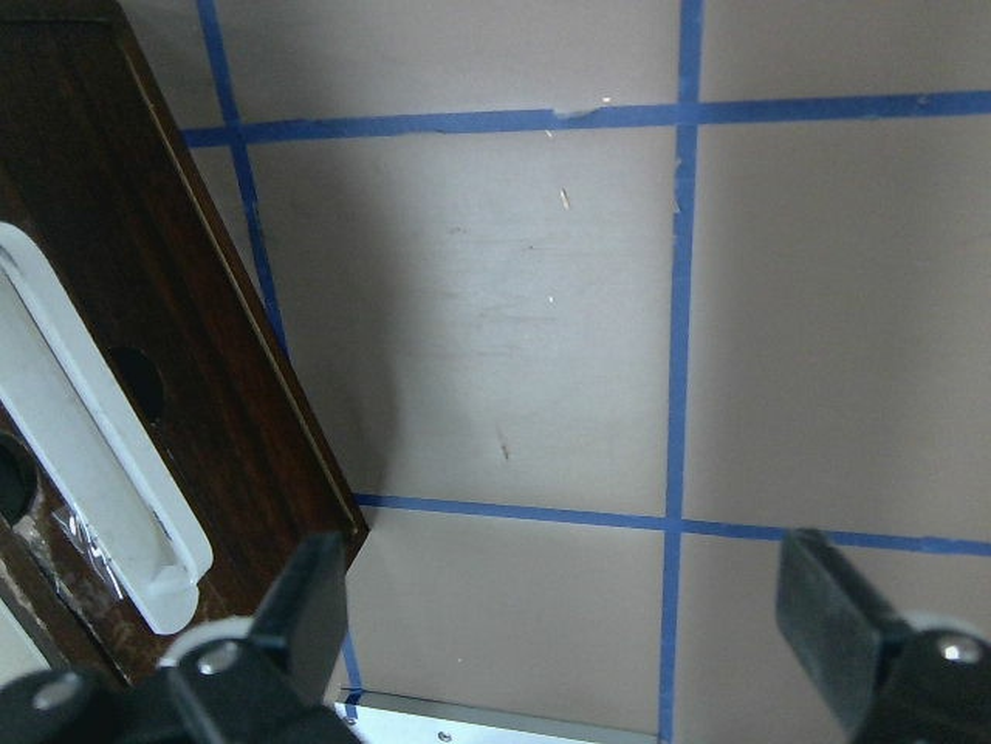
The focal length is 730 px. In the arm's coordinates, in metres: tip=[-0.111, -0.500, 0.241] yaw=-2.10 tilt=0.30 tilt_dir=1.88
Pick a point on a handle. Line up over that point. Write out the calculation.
Handle: at (93, 451)
Where the gripper would land: (634, 253)
Error right in the picture: about -0.197 m
Error up in the picture: about -0.042 m
Picture right, in the arm's axes = (cos(yaw), sin(yaw)) = (cos(-2.10), sin(-2.10)) = (-0.505, -0.863)
Picture up, in the arm's axes = (-sin(yaw), cos(yaw)) = (0.863, -0.505)
Move = error right * picture right + error up * picture up = -0.197 * (-0.505, -0.863) + (-0.042) * (0.863, -0.505) = (0.063, 0.191) m
New position = tip + move = (-0.111, -0.500) + (0.063, 0.191) = (-0.048, -0.309) m
Distance to move = sqrt(0.063^2 + 0.191^2) = 0.201 m
Lined up to begin with (within 0.02 m)? 0.201 >= 0.02, so no
